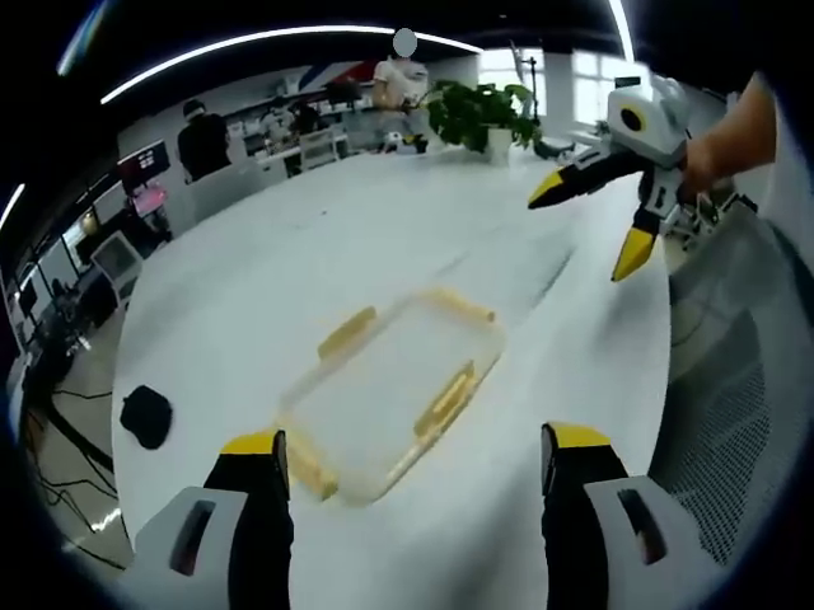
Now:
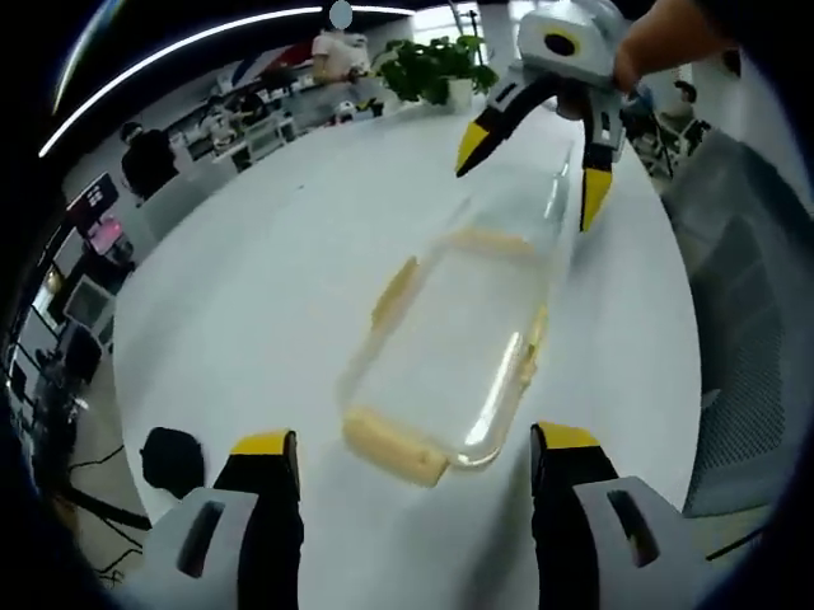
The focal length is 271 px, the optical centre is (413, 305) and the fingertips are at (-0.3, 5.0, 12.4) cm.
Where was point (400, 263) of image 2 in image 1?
[356, 311]
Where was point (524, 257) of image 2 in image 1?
[483, 326]
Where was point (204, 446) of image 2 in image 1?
[174, 412]
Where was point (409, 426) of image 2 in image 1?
[319, 445]
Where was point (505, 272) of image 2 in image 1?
[457, 337]
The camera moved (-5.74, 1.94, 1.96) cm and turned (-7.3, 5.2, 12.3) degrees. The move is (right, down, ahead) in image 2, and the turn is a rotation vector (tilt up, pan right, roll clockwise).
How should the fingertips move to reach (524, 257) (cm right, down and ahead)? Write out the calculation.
Match in image 1: (483, 326)
Lens distortion: too large to triangulate
Depth ~ 22.1 cm
Right of the camera ~ 9.7 cm
Down from the camera ~ -4.2 cm
From the fingertips = (right, down, depth) - fingertips = (9.7, -4.2, 22.1) - (-0.3, 5.0, 12.4) = (10.0, -9.2, 9.7) cm
Is that point where the fingertips would close? no
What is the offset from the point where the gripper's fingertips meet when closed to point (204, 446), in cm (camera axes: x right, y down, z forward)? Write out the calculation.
Match in image 1: (174, 412)
Lens distortion: too large to triangulate
Depth ~ 15.0 cm
Right of the camera ~ -17.5 cm
Down from the camera ~ 11.8 cm
From the fingertips = (right, down, depth) - fingertips = (-17.5, 11.8, 15.0) - (-0.3, 5.0, 12.4) = (-17.2, 6.8, 2.6) cm
Is that point where the fingertips would close? no
